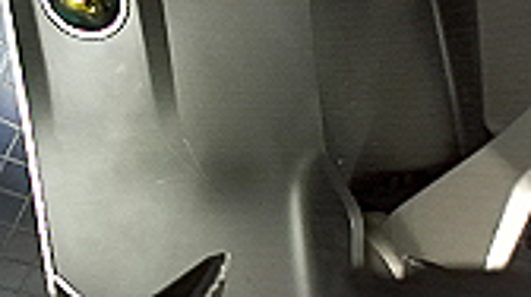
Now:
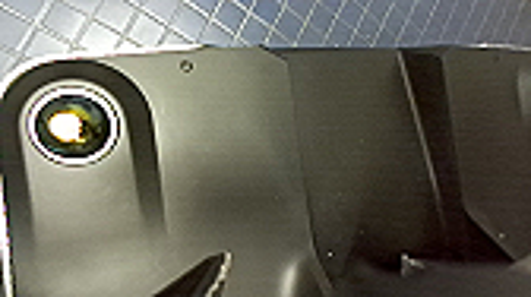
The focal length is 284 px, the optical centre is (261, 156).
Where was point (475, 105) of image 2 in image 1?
[506, 10]
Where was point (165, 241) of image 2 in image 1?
[178, 124]
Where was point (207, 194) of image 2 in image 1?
[217, 81]
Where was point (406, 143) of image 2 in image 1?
[425, 54]
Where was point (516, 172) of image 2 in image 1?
out of view
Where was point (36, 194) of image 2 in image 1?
[53, 66]
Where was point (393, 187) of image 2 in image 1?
[409, 98]
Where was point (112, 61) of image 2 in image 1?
out of view
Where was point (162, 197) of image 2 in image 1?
[174, 80]
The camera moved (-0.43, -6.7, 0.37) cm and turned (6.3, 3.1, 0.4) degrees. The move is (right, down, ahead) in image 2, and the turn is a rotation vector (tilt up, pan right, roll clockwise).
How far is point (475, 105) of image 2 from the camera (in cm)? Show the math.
Match in image 1: (506, 10)
Lens distortion: small
Without the rotation = (506, 10) rotated by (-6.3, -3.1, -0.4) degrees = (469, 51)
Shift in y = 51 - 105 = -54 px
Pixels from centre = 51 - 156 = -105 px
Depth = (focal length × move down - pixels from centre × move ahead) / shift = (284 × (-6.7) - (-105) × 0.37) / (-54) = (-1902.8 - (-38.85)) / (-54) = -1863.95 / (-54) = 34.5 cm
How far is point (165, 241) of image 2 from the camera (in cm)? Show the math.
Match in image 1: (178, 124)
Lens distortion: small
Without the rotation = (178, 124) rotated by (-6.3, -3.1, -0.4) degrees = (161, 156)
Shift in y = 156 - 241 = -85 px
Pixels from centre = 156 - 156 = 0 px
Depth = (focal length × move down - pixels from centre × move ahead) / shift = (284 × (-6.7) - 0 × 0.37) / (-85) = (-1902.8 - 0) / (-85) = -1902.8 / (-85) = 22.4 cm
